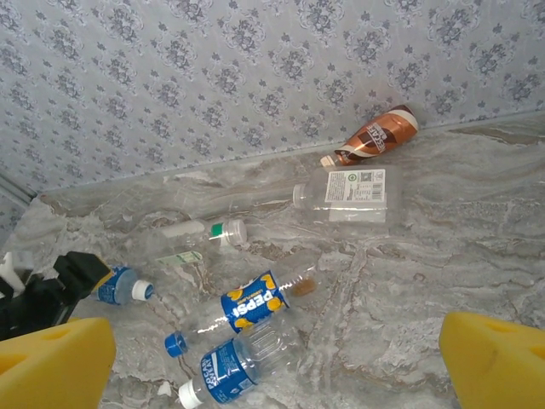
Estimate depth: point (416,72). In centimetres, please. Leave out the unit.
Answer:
52.0
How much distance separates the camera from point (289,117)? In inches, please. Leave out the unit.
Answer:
24.1
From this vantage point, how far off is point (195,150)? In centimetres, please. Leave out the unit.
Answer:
70.1
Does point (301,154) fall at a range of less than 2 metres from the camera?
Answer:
Yes
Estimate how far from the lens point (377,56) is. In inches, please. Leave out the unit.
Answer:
19.9
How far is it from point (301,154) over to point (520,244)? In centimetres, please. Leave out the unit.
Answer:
37.3
